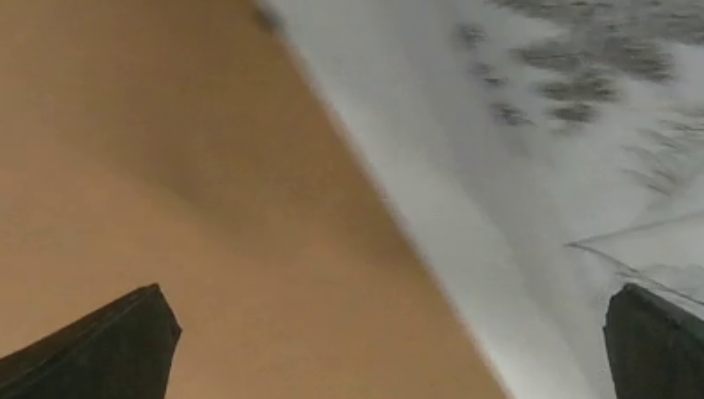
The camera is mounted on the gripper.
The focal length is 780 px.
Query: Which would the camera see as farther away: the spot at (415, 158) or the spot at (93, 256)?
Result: the spot at (93, 256)
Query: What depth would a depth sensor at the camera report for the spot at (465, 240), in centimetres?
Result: 18.4cm
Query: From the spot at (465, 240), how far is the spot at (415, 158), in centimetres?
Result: 2.4cm
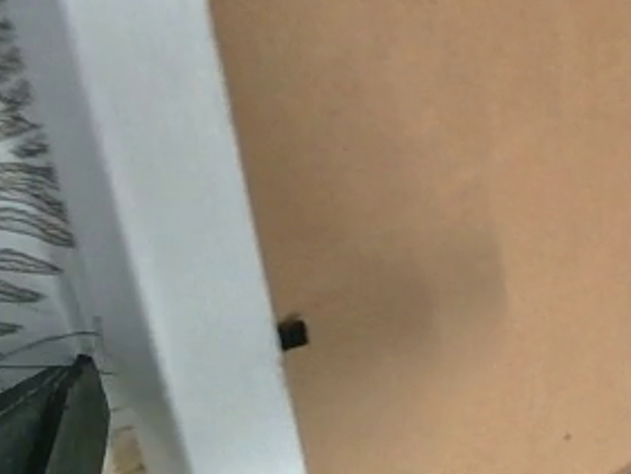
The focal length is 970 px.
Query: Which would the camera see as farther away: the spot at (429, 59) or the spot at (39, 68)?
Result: the spot at (429, 59)
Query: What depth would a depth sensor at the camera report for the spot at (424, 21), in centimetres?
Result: 16.5cm
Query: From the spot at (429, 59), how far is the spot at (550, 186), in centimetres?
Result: 4.4cm
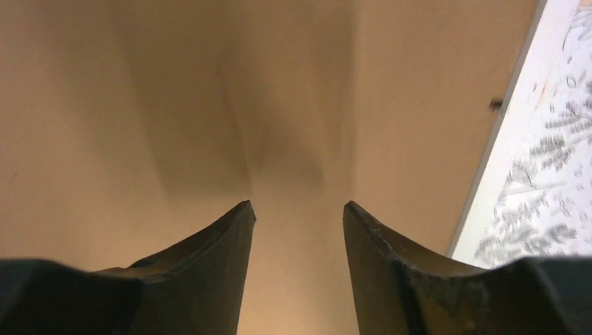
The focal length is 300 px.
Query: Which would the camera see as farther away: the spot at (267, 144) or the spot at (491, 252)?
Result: the spot at (491, 252)
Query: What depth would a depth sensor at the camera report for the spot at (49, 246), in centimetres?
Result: 17.1cm
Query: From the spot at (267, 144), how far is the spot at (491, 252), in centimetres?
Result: 20.7cm
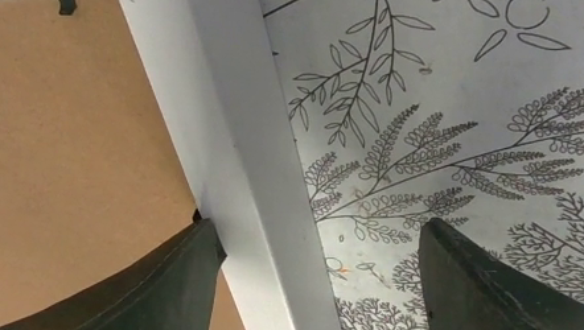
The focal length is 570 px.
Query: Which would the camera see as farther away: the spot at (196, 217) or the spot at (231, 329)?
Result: the spot at (231, 329)
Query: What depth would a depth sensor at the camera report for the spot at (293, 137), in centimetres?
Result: 15.4cm
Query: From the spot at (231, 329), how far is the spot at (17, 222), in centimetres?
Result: 8.4cm
